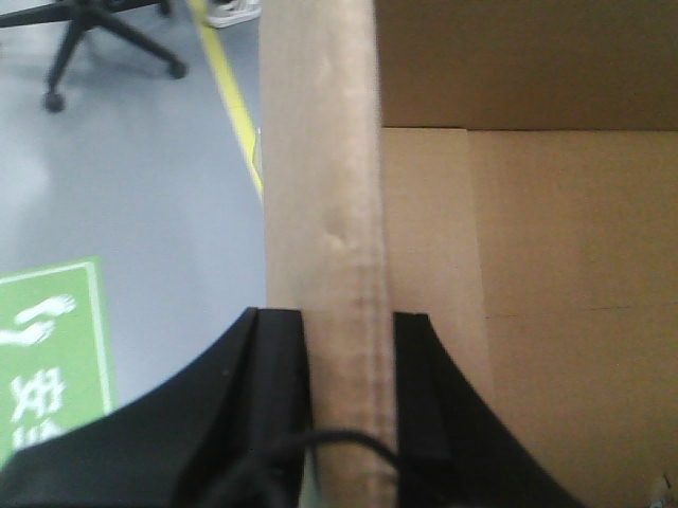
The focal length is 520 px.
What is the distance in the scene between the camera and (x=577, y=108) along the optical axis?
32.4 cm

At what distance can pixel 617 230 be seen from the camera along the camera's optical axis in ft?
1.18

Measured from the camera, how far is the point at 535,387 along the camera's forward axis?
0.33 m

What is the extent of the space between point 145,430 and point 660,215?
0.40m

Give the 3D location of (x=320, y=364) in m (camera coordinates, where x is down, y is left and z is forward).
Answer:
(0.025, 0.001, 0.094)

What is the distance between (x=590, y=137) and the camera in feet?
1.21

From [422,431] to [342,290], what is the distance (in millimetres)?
27

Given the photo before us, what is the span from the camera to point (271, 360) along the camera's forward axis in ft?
0.31

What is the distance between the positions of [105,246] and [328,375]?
1262 mm

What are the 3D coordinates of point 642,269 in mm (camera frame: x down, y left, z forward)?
(28, -215, 358)

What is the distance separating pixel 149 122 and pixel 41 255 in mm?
459

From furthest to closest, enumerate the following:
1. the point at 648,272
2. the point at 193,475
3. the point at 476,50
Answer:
the point at 648,272, the point at 476,50, the point at 193,475

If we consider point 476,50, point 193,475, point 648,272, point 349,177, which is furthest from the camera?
point 648,272

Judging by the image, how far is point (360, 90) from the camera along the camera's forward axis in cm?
10.0

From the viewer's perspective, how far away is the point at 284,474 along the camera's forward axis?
0.08 meters

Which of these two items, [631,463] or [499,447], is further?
[631,463]

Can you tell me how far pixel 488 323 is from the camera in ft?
1.10

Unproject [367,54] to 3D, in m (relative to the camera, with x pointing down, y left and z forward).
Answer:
(-0.034, -0.008, 0.102)

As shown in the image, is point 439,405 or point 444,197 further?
point 444,197

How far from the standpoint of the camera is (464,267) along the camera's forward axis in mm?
336

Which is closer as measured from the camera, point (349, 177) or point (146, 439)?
point (146, 439)

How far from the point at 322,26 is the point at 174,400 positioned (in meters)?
0.08

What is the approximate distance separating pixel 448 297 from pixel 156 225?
3.588ft
